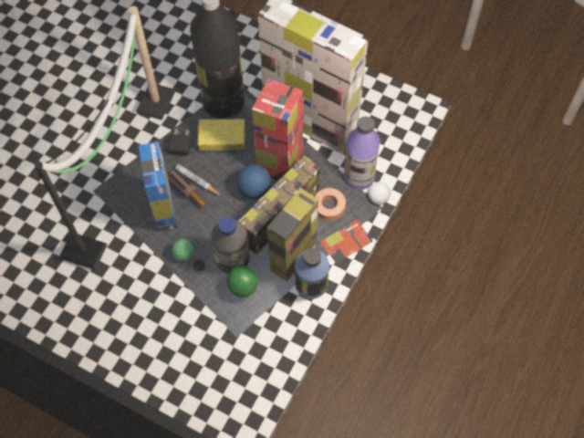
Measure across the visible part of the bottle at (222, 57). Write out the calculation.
Physical size ≈ 8.3 cm
Edge pixels: (195, 61), (240, 56)
Apparent size = √((240 - 195)² + (61 - 56)²) = 45 px
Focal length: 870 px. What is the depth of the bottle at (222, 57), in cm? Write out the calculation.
Distance = focal length × physical size / apparent size = 870 × 8.3 / 45 = 160.5 cm
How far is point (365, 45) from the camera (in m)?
1.487
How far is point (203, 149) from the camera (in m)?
1.723
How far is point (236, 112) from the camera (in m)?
1.770
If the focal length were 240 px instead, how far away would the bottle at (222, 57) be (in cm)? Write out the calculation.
Distance = focal length × physical size / apparent size = 240 × 8.3 / 45 = 44.3 cm
